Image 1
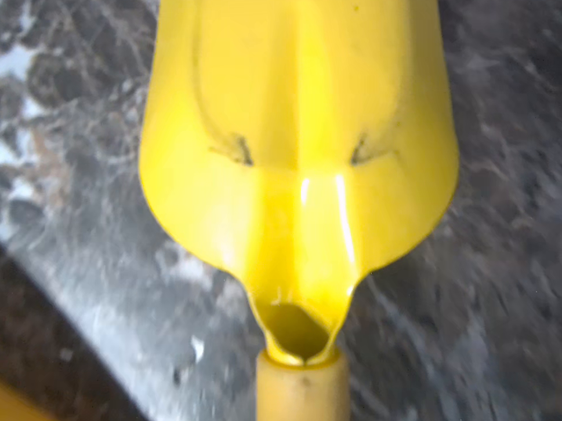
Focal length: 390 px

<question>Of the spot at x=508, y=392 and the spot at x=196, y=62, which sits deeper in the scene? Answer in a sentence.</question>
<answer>Comparing the spot at x=508, y=392 with the spot at x=196, y=62, the object at greater depth is the spot at x=508, y=392.</answer>
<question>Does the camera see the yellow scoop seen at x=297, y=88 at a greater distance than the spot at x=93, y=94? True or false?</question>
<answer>false</answer>
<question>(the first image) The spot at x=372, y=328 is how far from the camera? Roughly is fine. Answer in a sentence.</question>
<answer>The distance between the lens and the spot at x=372, y=328 is 0.11 m.</answer>
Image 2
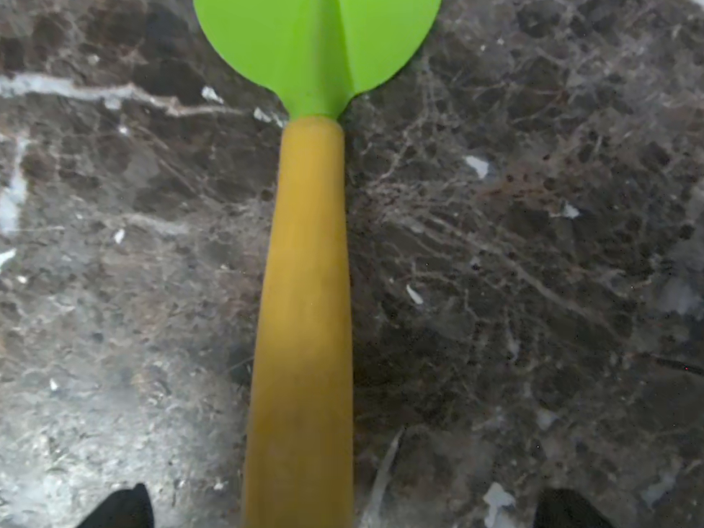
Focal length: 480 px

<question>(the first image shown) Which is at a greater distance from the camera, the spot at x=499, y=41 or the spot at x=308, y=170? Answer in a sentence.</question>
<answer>Seen from the camera, of the spot at x=499, y=41 and the spot at x=308, y=170 the further one is the spot at x=499, y=41.</answer>
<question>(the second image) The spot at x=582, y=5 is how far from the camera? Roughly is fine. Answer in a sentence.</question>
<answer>Relative to the camera, the spot at x=582, y=5 sits at a depth of 0.15 m.</answer>
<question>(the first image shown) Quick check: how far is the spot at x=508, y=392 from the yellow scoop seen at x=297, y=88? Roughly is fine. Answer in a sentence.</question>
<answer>The actual distance between the spot at x=508, y=392 and the yellow scoop seen at x=297, y=88 is close to 0.10 m.</answer>
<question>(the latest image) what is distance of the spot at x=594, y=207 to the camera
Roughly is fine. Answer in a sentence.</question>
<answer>The distance between the lens and the spot at x=594, y=207 is 0.15 m.</answer>
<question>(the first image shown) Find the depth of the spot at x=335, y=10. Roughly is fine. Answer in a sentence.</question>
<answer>The z-distance from the camera to the spot at x=335, y=10 is 0.08 m.</answer>
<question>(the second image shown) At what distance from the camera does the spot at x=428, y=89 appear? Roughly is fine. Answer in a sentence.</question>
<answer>Relative to the camera, the spot at x=428, y=89 sits at a depth of 0.14 m.</answer>
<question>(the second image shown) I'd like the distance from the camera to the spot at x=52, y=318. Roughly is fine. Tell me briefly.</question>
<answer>The spot at x=52, y=318 sits 0.13 m from the camera.</answer>
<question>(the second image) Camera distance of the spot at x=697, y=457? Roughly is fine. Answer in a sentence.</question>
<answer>Along the camera's viewing axis, the spot at x=697, y=457 is 0.15 m out.</answer>
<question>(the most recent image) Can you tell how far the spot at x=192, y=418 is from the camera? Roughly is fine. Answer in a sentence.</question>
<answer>The image puts the spot at x=192, y=418 at a depth of 0.14 m.</answer>
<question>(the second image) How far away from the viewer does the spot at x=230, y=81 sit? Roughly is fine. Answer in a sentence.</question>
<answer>The z-distance from the camera to the spot at x=230, y=81 is 0.14 m.</answer>
